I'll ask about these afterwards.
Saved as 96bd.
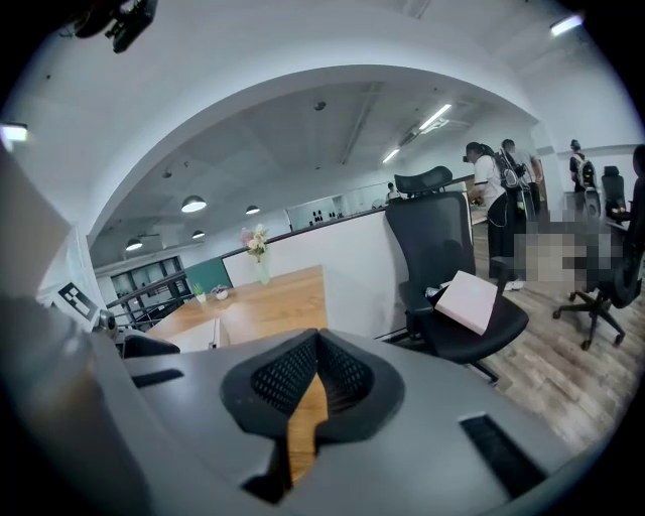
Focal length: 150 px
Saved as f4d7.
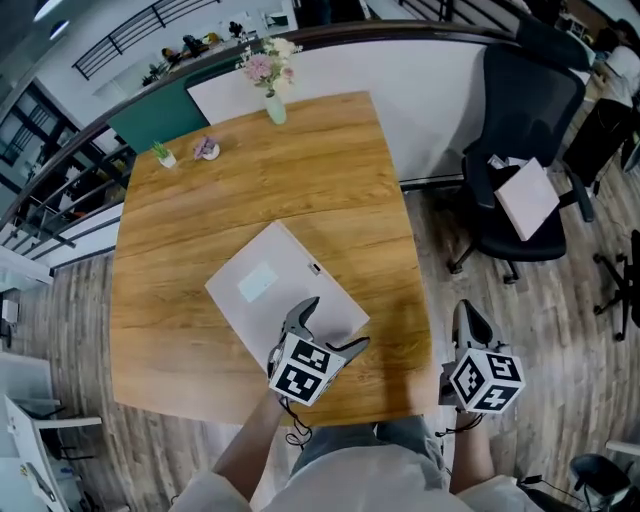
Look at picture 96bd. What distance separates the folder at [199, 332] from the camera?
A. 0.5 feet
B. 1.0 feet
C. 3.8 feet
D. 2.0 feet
B
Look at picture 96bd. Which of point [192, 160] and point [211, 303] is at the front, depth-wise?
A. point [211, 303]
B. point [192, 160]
A
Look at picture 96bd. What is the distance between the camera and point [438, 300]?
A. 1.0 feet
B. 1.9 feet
B
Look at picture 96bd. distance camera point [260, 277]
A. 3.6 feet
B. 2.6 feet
B
